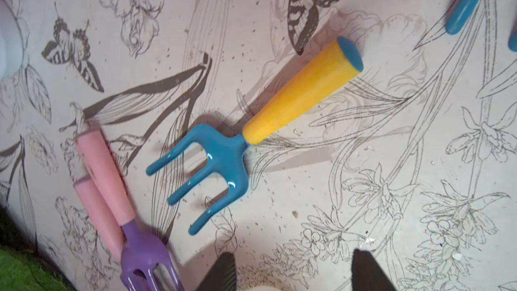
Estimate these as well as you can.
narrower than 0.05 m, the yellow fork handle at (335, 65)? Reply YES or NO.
YES
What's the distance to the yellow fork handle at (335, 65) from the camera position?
6.5 in, roughly.
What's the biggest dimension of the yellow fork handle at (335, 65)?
Around 4.0 in, longest side.
